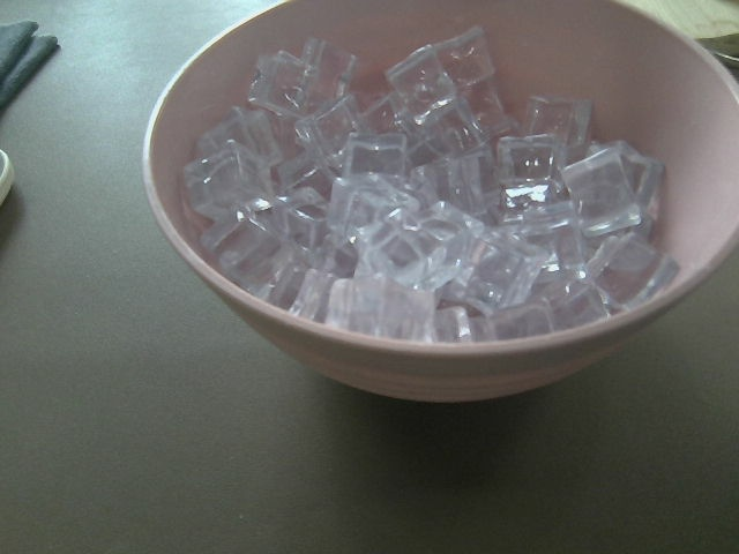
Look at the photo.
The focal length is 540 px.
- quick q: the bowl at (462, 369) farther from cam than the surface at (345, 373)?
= No
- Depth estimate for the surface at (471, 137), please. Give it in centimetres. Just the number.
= 24.3
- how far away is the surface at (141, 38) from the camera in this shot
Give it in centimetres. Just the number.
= 41.5
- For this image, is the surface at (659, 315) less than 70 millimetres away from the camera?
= No
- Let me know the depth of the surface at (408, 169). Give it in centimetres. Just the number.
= 23.0
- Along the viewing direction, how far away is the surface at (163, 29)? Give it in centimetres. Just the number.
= 42.2
